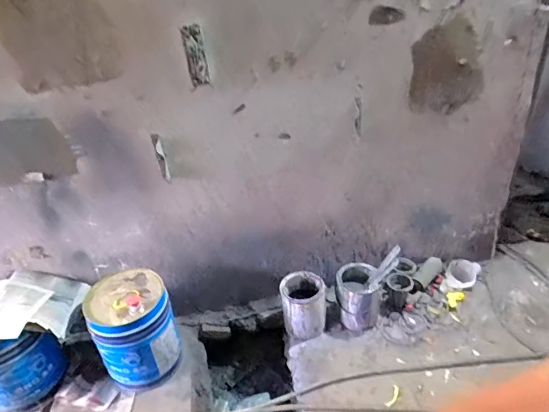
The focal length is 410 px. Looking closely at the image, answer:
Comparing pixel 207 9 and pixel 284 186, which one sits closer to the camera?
pixel 207 9

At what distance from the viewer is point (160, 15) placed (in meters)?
1.078

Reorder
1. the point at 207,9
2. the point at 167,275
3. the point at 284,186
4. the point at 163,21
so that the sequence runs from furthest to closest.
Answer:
the point at 167,275 > the point at 284,186 > the point at 207,9 > the point at 163,21

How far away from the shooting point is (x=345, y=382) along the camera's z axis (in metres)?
1.407

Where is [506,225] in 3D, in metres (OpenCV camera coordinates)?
(1.143, 0.095, 2.002)

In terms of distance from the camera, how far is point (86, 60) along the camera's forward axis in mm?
1146

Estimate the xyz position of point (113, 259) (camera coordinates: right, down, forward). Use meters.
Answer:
(-0.618, 0.207, 1.564)

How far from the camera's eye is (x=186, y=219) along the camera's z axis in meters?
1.518

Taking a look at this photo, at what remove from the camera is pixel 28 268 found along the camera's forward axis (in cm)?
151.6

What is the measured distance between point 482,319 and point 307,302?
720 millimetres

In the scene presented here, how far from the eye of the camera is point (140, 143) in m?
1.308

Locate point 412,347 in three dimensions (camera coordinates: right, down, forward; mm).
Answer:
(514, 528, 1521)

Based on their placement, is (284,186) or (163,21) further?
(284,186)

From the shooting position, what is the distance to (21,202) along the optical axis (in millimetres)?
1373

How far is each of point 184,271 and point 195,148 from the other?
1.847 ft

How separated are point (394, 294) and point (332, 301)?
25.4 cm

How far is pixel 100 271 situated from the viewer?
61.98 inches

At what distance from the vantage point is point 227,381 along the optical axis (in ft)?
5.810

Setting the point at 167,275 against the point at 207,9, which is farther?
the point at 167,275

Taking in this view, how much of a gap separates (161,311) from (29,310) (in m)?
0.425

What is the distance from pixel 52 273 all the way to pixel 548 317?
6.213 ft

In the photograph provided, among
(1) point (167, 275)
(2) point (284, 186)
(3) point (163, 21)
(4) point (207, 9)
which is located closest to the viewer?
(3) point (163, 21)

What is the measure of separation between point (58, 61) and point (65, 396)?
1.125 m
